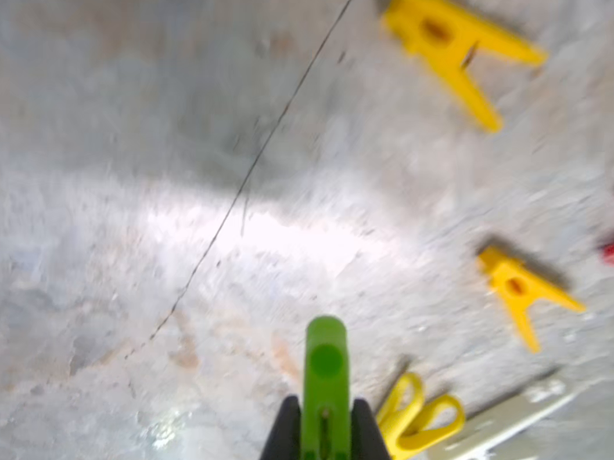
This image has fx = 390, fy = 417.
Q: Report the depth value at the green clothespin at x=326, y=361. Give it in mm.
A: 95 millimetres.
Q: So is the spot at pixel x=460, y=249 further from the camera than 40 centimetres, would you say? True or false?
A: False.
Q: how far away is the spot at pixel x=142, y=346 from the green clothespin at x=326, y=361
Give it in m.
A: 0.105 metres.
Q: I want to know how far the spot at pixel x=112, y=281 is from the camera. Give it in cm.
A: 15.5 centimetres.
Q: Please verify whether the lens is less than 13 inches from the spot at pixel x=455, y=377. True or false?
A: True.
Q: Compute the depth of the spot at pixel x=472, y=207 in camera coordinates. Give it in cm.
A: 16.1 centimetres.
